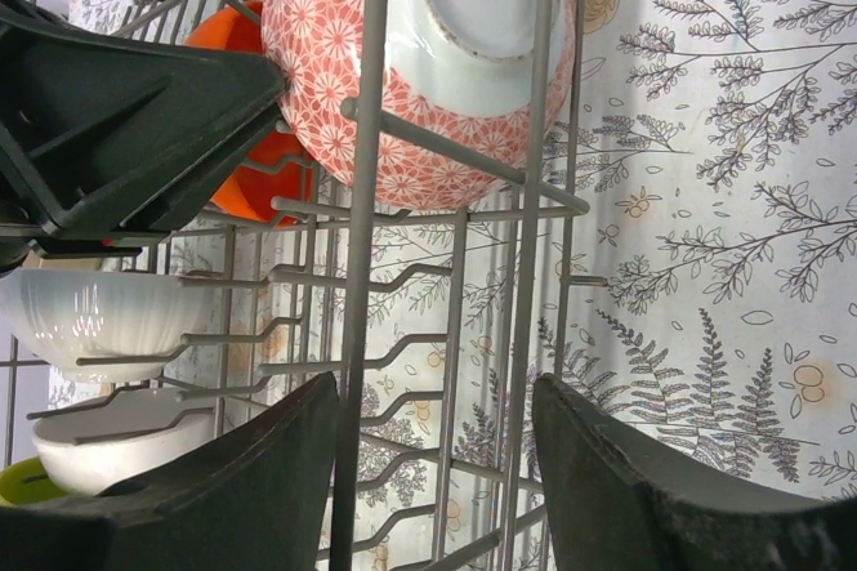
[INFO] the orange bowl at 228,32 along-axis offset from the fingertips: 169 millimetres
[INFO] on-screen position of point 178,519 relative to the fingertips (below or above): below
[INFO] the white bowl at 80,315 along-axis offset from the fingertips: 103 millimetres
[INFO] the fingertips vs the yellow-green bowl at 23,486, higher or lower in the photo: higher
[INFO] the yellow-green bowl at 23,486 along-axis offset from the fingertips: 49 millimetres
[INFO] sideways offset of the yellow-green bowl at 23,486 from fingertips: left by 244 millimetres
